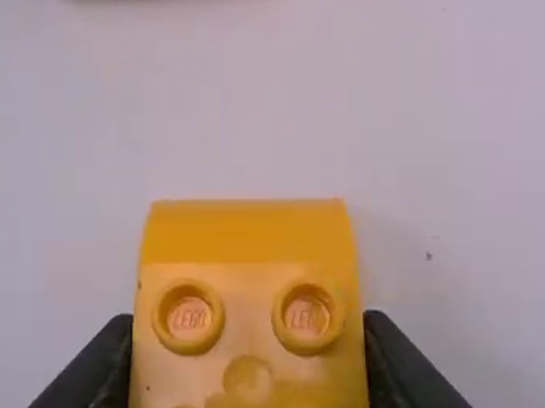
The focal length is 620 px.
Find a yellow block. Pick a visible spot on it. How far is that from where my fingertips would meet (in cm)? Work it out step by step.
Where the fingertips would meet: at (252, 348), depth ≈ 9.5 cm
Yellow block: at (248, 374), depth ≈ 8.1 cm
Ahead = object depth - fingertip depth = 8.1 - 9.5 = -1.4 cm
Right of the fingertips ≈ -0.1 cm
Down from the fingertips ≈ -0.2 cm
Distance = √(ahead² + right² + down²) = √((-1.4)² + (-0.1)² + (-0.2)²) = 1.4 cm
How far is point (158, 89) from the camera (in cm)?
12.9
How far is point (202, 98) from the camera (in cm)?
12.8
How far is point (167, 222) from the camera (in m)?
0.096
